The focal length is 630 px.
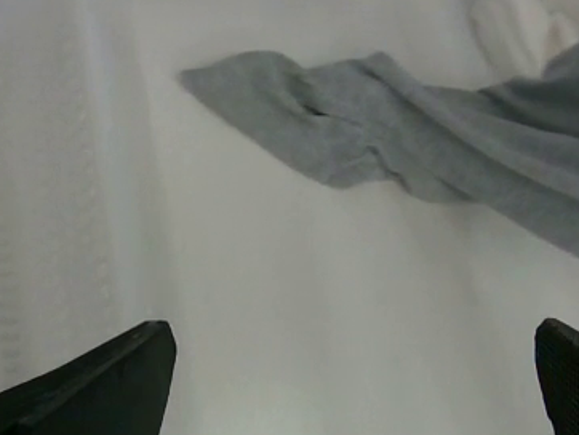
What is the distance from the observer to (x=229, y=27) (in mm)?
509

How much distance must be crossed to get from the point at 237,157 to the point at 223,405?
180mm

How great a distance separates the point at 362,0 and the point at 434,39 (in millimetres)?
83

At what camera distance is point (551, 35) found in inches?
25.42

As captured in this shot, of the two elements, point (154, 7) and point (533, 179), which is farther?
point (154, 7)

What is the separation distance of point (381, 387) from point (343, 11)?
0.33 meters

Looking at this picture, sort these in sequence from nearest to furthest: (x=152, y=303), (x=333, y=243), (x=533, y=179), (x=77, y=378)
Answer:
(x=77, y=378), (x=152, y=303), (x=533, y=179), (x=333, y=243)

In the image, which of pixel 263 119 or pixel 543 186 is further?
pixel 263 119

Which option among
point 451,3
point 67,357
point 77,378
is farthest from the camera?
point 451,3

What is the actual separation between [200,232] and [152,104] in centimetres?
9.9

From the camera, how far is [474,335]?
516mm

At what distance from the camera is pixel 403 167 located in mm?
529

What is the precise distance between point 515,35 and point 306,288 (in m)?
0.36

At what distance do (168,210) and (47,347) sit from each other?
0.12 metres

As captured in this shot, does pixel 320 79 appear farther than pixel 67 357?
Yes

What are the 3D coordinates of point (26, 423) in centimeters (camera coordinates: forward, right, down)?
(8.9, -3.7, 2.9)

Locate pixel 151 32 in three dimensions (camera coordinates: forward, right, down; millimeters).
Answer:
(478, -101, -135)

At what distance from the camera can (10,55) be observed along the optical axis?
0.39 metres

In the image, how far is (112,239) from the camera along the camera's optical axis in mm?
309

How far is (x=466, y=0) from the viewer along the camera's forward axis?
0.65 meters

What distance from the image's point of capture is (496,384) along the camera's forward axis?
1.672 feet

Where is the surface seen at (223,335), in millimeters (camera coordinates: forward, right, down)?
(425, -44, 80)

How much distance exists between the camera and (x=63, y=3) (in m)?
0.35
